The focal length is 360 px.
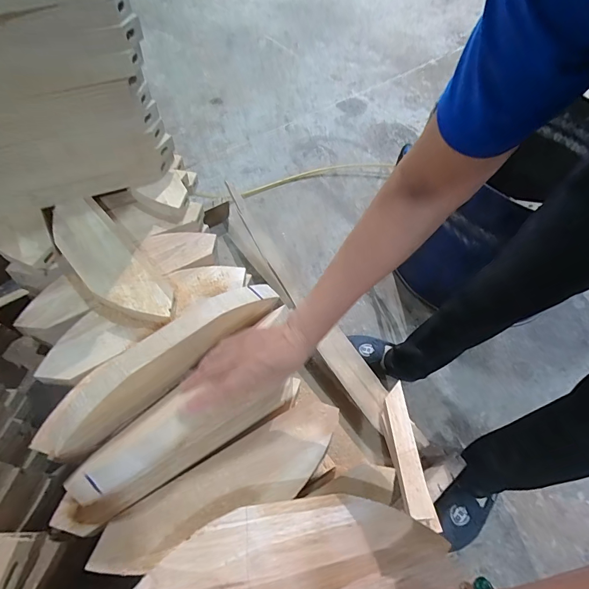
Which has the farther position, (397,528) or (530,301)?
(530,301)

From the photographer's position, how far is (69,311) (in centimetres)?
54.1

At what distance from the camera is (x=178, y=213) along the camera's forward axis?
0.67 meters

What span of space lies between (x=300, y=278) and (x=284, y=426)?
22.79 inches

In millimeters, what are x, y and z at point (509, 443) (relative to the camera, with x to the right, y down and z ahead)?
(401, 279, 673)

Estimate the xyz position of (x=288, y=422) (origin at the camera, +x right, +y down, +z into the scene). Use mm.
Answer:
(-8, 175, 491)

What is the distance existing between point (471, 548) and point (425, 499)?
21.1 cm

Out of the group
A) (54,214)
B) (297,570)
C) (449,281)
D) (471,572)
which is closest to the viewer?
(297,570)

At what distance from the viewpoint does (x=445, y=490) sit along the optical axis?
2.439 feet

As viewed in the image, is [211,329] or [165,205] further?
[165,205]

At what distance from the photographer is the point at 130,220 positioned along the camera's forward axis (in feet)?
2.14

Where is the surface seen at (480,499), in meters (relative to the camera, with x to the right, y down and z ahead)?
(0.392, 0.433, 0.761)

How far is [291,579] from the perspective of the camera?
1.231 feet

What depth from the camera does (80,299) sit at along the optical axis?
0.56m

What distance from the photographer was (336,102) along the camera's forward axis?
5.311 feet

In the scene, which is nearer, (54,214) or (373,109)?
(54,214)

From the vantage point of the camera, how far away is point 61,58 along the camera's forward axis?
0.49 meters

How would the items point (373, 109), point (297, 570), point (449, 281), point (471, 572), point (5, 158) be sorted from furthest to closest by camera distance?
point (373, 109)
point (449, 281)
point (471, 572)
point (5, 158)
point (297, 570)

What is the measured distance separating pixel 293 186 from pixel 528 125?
1090 mm

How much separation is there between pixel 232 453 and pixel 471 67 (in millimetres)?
464

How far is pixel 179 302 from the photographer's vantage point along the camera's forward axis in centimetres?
57.2

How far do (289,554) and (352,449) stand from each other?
0.49 m

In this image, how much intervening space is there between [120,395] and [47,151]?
16.15 inches
